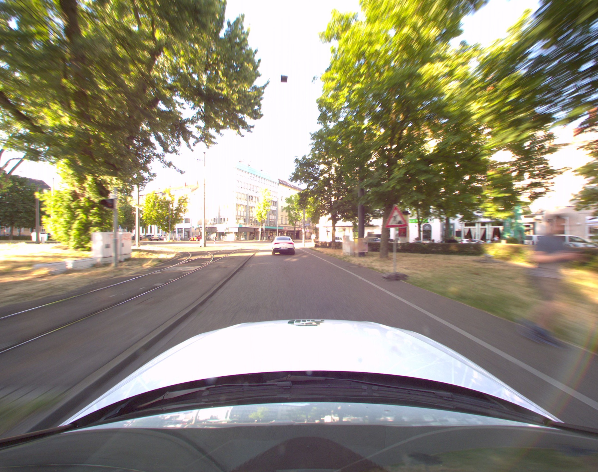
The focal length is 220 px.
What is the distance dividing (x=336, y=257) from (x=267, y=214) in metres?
55.0

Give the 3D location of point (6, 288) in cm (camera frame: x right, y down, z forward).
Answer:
(-712, 128, 537)

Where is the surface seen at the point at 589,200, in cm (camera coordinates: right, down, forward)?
(2876, -337, 2245)

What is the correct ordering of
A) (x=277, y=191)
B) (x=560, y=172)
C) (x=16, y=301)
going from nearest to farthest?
(x=16, y=301), (x=560, y=172), (x=277, y=191)

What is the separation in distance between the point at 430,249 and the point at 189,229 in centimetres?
6194

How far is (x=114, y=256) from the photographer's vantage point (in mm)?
10339

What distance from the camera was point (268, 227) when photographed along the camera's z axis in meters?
64.2

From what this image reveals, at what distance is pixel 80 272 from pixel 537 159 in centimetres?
1742

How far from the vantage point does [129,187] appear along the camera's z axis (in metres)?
11.8

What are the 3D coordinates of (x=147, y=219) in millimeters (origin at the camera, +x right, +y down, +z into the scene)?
(-31677, -3098, 45427)

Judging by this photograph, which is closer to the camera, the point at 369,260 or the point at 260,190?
the point at 369,260

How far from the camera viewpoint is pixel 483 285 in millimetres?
5806

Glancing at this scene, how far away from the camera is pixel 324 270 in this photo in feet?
31.8

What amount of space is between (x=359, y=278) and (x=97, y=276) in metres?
8.91

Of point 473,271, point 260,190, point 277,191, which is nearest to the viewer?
point 473,271

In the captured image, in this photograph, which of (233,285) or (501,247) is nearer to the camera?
(233,285)

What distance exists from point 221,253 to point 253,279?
11216 millimetres

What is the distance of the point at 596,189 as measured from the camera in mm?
18856

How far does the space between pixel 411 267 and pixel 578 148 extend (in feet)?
18.5

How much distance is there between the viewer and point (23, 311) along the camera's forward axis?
437 cm

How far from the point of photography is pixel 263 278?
8.00 m

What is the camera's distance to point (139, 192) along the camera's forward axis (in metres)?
14.6

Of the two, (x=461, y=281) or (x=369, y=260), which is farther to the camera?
(x=369, y=260)
